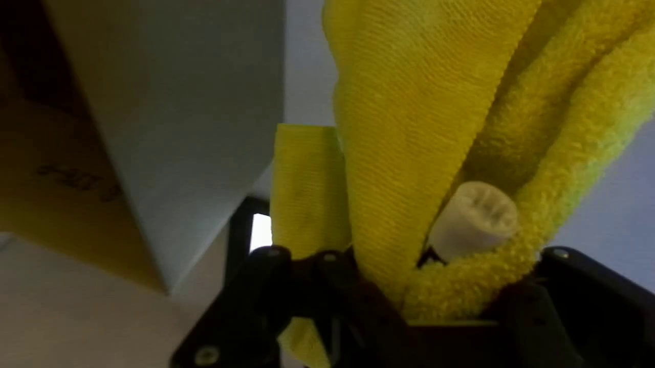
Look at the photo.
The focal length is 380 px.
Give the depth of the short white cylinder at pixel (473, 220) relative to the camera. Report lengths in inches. The short white cylinder at pixel (473, 220) sits about 4.5 in away.
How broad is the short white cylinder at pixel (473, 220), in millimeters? About 19 mm.
